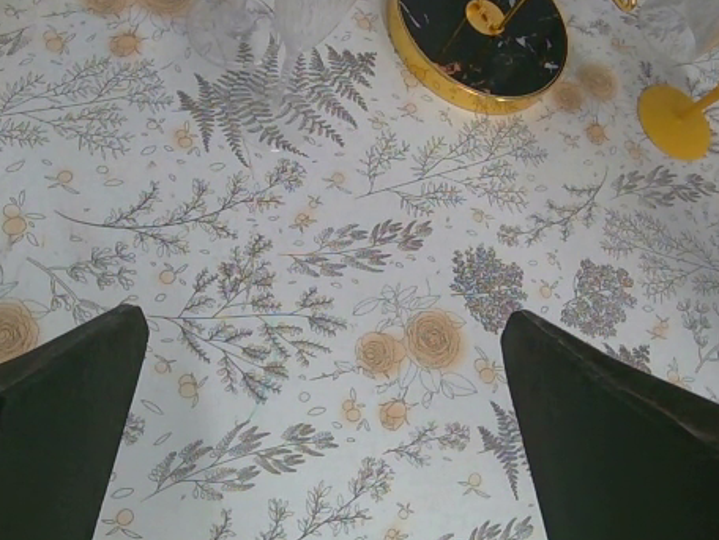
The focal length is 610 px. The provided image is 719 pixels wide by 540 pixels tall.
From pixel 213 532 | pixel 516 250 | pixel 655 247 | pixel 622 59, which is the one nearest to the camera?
pixel 213 532

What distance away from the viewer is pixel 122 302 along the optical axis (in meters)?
0.357

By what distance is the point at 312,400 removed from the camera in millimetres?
375

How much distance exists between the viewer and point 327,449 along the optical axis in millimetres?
369

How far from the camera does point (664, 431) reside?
8.1 cm

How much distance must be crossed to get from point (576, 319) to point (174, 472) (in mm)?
292

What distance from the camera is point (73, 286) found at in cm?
35.1

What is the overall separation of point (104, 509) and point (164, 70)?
10.97 inches

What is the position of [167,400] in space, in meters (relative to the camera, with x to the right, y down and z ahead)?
(-0.110, 0.074, 0.350)

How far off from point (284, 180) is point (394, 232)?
0.275 feet

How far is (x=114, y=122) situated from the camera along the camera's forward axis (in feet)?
1.273

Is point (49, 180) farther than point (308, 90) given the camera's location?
No

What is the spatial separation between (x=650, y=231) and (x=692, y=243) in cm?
4.1

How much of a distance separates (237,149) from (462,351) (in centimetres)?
20.3

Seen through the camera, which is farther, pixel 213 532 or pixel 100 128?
pixel 100 128

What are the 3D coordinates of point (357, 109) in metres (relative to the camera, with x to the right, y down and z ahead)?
(-0.002, -0.118, 0.448)

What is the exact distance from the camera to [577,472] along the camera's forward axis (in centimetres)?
10.8

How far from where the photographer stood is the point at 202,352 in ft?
1.191

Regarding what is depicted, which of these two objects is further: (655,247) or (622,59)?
(622,59)

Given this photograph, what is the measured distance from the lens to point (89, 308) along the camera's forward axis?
13.80 inches

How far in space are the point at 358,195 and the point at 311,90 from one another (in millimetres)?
87

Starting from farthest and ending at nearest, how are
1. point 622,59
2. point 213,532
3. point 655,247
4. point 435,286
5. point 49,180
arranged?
1. point 622,59
2. point 655,247
3. point 435,286
4. point 49,180
5. point 213,532

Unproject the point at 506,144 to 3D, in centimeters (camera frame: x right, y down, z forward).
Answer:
(11.5, -9.8, 48.0)
